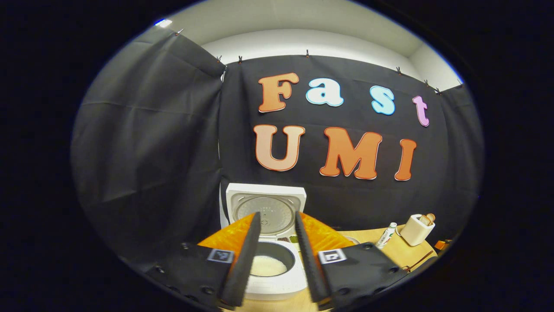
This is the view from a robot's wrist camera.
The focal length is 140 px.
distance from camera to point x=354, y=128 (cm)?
65.9 centimeters
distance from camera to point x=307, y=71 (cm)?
71.0 centimeters
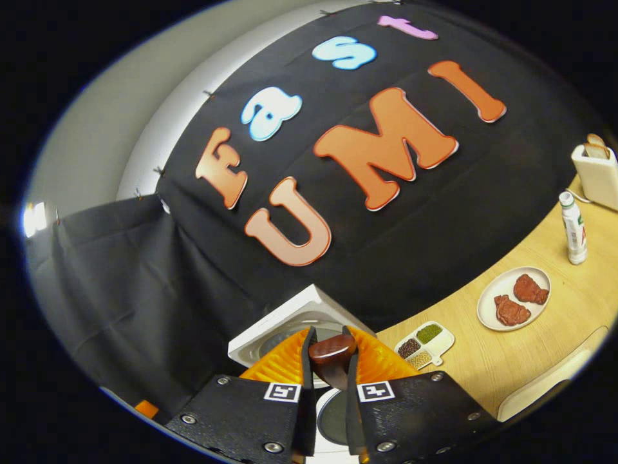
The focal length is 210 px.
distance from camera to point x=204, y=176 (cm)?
78.7 centimeters
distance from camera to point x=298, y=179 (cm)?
66.9 centimeters
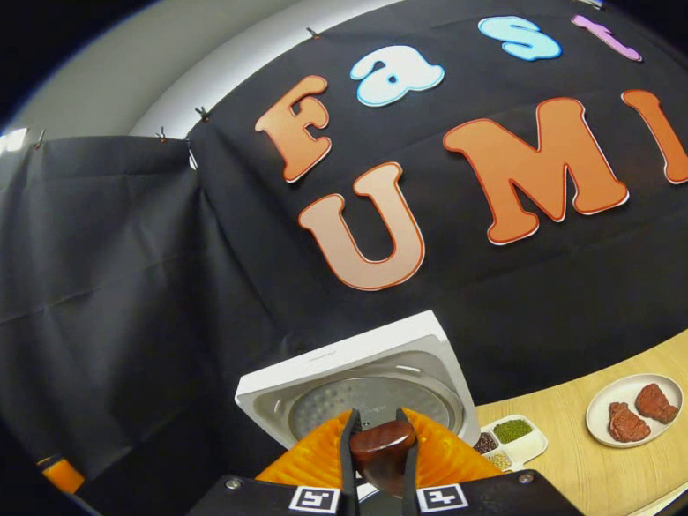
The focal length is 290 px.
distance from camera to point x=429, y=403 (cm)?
22.7 centimeters
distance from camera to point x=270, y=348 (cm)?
84.5 centimeters
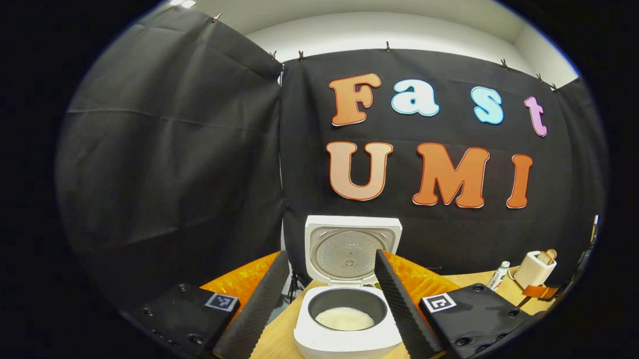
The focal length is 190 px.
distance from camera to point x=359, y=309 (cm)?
42.8 centimeters
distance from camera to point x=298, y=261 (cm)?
105.5 centimeters
